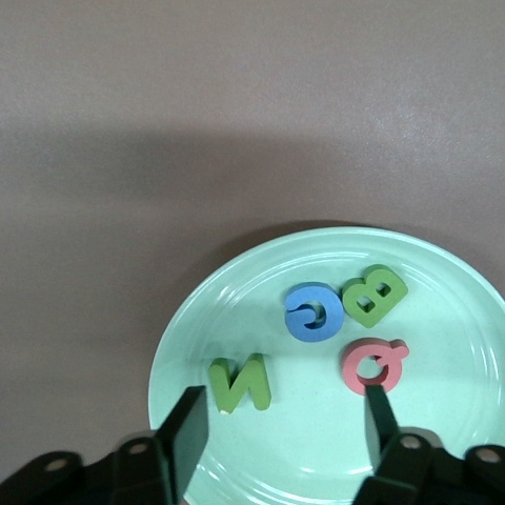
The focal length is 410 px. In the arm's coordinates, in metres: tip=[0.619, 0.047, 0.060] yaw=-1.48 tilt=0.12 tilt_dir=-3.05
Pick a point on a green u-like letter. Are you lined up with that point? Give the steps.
Green u-like letter: at (251, 379)
Where the gripper would land: (290, 340)
Gap right in the picture ≈ -0.021 m
Gap up in the picture ≈ -0.019 m
Picture right, in the arm's axes = (cos(yaw), sin(yaw)) = (cos(-1.48), sin(-1.48)) = (0.091, -0.996)
Picture up, in the arm's axes = (-sin(yaw), cos(yaw)) = (0.996, 0.091)
Move = gap right × picture right + gap up × picture up = -0.021 × (0.091, -0.996) + (-0.019) × (0.996, 0.091) = (-0.021, 0.019) m
Target = tip + move = (0.619, 0.047) + (-0.021, 0.019) = (0.598, 0.066) m
Distance to move = √((-0.021)² + 0.019²) = 0.028 m
Lined up (within 0.02 m)? 0.028 ≥ 0.02, so no
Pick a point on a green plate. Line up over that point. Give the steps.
Green plate: at (299, 451)
Where the gripper would land: (290, 340)
Gap right in the picture ≈ 0.004 m
Gap up in the picture ≈ -0.071 m
Picture right, in the arm's axes = (cos(yaw), sin(yaw)) = (cos(-1.48), sin(-1.48)) = (0.091, -0.996)
Picture up, in the arm's axes = (-sin(yaw), cos(yaw)) = (0.996, 0.091)
Move = gap right × picture right + gap up × picture up = 0.004 × (0.091, -0.996) + (-0.071) × (0.996, 0.091) = (-0.070, -0.010) m
Target = tip + move = (0.619, 0.047) + (-0.070, -0.010) = (0.549, 0.037) m
Distance to move = √((-0.070)² + (-0.010)²) = 0.071 m
Already lined up (within 0.02 m)? 0.071 ≥ 0.02, so no
